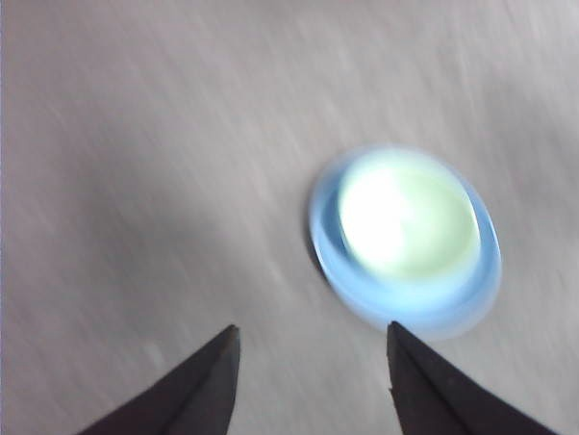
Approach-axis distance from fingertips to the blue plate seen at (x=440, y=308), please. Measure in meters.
0.276m
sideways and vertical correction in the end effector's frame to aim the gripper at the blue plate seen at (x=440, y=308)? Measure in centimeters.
Right 12.4cm, down 15.3cm
